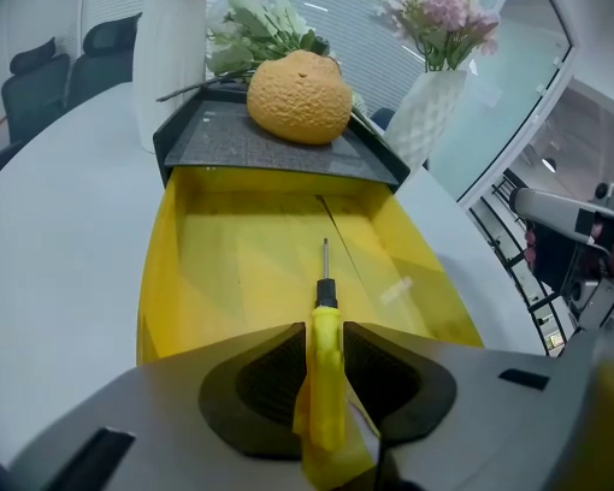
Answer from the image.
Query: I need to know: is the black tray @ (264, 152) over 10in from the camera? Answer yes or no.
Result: no
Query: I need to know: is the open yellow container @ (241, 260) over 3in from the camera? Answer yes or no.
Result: yes
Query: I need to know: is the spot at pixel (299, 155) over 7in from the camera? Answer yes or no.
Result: no
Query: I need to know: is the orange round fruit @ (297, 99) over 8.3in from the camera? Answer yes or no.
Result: no
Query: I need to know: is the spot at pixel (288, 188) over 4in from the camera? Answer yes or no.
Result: yes
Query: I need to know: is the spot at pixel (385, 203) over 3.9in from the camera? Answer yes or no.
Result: yes
